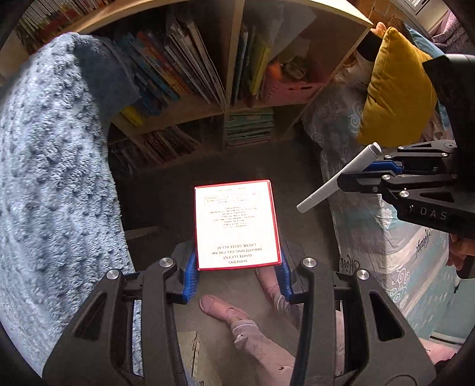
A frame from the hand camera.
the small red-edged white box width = 3.9 cm.
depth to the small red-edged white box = 8.4 cm.
